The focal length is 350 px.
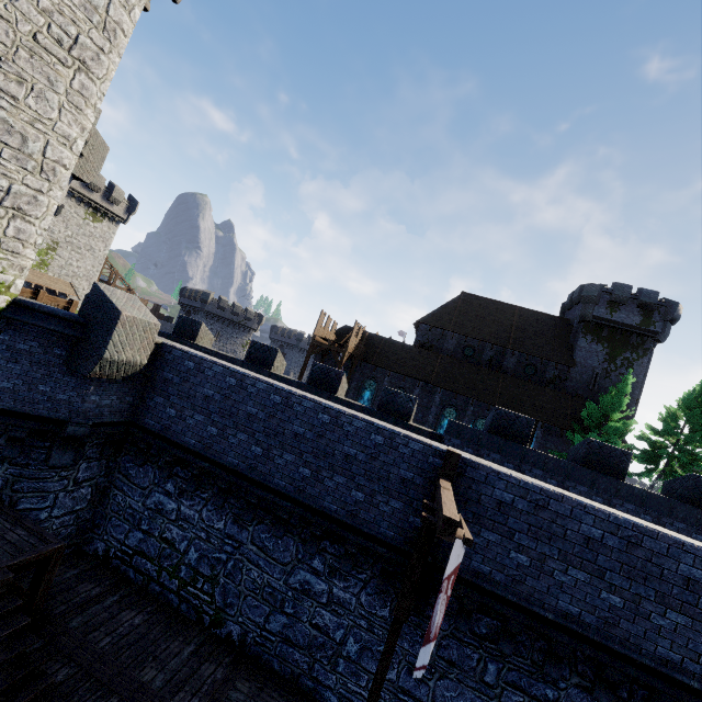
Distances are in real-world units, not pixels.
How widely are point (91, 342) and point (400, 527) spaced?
8907mm

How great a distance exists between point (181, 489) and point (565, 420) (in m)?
31.0

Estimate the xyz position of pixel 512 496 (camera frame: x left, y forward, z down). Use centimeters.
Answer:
(-376, 816, 338)

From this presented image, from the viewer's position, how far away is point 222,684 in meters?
8.30

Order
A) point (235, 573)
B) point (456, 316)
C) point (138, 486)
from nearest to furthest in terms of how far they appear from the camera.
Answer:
point (235, 573)
point (138, 486)
point (456, 316)

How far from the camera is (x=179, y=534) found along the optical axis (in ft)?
33.9

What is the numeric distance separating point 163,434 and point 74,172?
1136 cm

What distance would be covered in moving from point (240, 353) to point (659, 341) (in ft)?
185

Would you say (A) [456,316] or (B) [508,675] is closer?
(B) [508,675]

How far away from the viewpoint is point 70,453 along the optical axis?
368 inches

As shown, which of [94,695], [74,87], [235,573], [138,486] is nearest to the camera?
[94,695]

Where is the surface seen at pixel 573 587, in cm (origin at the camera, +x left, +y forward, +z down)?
(-483, 763, 514)

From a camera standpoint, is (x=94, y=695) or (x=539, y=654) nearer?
(x=94, y=695)

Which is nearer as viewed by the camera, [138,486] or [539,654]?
[539,654]

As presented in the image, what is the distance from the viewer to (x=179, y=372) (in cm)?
1060

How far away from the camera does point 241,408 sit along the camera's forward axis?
32.7ft

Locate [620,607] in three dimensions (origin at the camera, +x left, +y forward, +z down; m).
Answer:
(-5.67, 7.39, 5.40)

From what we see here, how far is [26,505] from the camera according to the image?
9.20 metres

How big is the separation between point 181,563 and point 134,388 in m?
5.27

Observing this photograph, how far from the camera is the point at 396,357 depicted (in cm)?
3506

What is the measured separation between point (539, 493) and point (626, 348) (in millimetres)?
33166

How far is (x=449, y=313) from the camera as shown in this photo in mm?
37938

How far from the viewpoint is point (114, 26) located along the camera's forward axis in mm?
8266
